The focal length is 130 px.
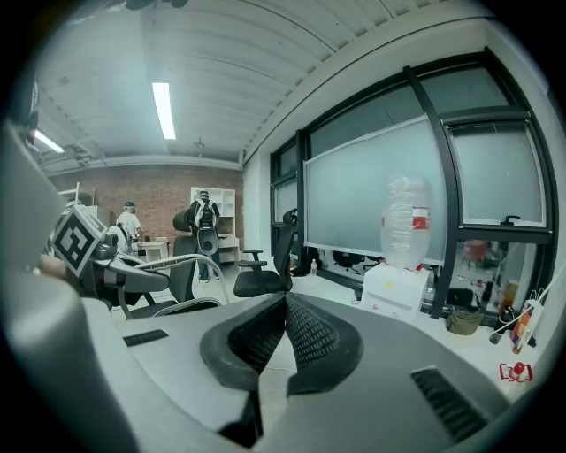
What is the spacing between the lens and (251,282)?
48.90 inches

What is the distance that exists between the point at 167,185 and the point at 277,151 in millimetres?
2750

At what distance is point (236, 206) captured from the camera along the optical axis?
339.7cm

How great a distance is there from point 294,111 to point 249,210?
218.5cm

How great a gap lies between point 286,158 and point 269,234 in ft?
5.207

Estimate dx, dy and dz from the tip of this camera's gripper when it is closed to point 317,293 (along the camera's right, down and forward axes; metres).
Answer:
(0.341, 0.643, 1.190)

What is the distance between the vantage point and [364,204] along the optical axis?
123.2 centimetres

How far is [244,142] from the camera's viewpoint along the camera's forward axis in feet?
8.778

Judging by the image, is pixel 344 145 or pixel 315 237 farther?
pixel 315 237

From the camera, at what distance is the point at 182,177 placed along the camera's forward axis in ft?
8.915

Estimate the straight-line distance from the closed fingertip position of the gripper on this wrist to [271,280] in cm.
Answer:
134.8

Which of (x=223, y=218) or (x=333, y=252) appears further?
(x=223, y=218)

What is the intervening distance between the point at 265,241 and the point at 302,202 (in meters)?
1.238

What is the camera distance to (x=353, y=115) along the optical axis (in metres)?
1.228

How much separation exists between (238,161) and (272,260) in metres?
2.675

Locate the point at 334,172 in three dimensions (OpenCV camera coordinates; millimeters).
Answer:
(607, -662, 1514)

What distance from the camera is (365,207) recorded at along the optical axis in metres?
1.224

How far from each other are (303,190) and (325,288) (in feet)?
4.486

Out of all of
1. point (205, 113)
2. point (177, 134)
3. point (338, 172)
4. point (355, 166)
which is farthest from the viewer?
point (177, 134)

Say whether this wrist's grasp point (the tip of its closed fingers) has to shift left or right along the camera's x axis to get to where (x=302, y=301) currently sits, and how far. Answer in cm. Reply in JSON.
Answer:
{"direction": "right", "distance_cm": 2.0}

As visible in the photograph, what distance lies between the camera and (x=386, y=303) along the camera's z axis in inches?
19.91

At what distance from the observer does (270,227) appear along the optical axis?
9.099 feet

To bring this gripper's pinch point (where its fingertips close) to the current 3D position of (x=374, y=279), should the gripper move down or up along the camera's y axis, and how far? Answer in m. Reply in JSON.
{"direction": "down", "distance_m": 0.211}

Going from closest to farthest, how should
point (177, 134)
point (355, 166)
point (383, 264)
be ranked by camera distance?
point (383, 264) < point (355, 166) < point (177, 134)

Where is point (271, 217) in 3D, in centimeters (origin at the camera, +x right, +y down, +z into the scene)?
(-27.5, -20.3, 275.8)

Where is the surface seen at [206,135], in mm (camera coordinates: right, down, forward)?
(-1621, -1882, 2204)

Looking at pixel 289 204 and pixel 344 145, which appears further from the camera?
pixel 289 204
